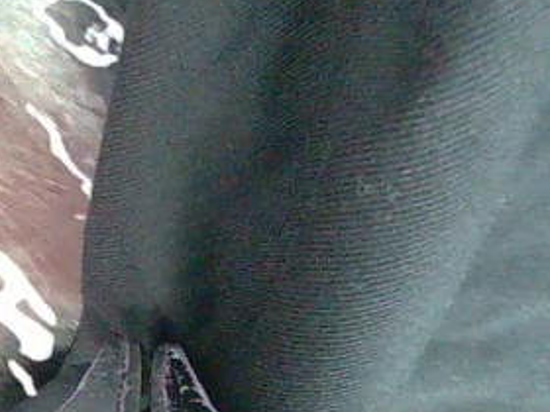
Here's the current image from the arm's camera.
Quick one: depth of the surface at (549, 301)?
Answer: The camera is separated from the surface at (549, 301) by 0.142 meters.
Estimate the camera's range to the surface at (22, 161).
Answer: The camera depth at the surface at (22, 161) is 0.127 meters.
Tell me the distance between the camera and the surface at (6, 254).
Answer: The z-distance from the camera to the surface at (6, 254) is 0.138 meters.
